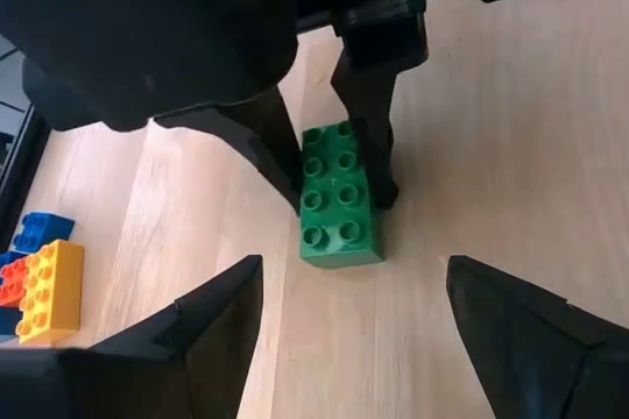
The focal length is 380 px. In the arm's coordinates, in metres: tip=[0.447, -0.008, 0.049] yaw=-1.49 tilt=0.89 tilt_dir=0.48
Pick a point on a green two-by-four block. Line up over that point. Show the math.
Green two-by-four block: pixel (340, 199)
Where the gripper would land: (403, 312)
Offset right in the picture ≈ -0.016 m
Offset up in the picture ≈ 0.043 m
Picture right, in the arm's axes = (cos(yaw), sin(yaw)) = (cos(-1.49), sin(-1.49)) = (0.081, -0.997)
Picture up, in the arm's axes = (-sin(yaw), cos(yaw)) = (0.997, 0.081)
Move = offset right * picture right + offset up * picture up = -0.016 * (0.081, -0.997) + 0.043 * (0.997, 0.081) = (0.042, 0.019) m
Goal = tip + move = (0.447, -0.008) + (0.042, 0.019) = (0.489, 0.011) m
Distance to move = sqrt(0.042^2 + 0.019^2) = 0.046 m
Lined up already (within 0.02 m)? 0.046 >= 0.02, so no
